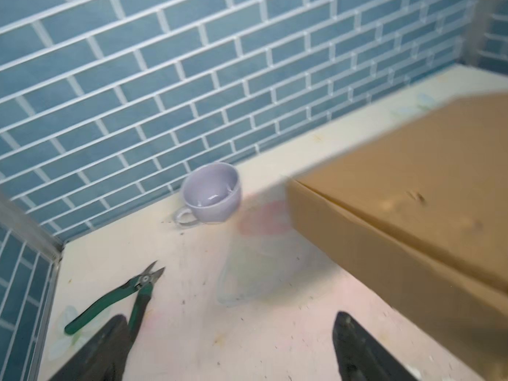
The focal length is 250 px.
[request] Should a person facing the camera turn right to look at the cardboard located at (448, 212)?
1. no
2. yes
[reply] 1. no
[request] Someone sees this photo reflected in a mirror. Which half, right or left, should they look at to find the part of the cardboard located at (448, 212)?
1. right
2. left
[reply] 2. left
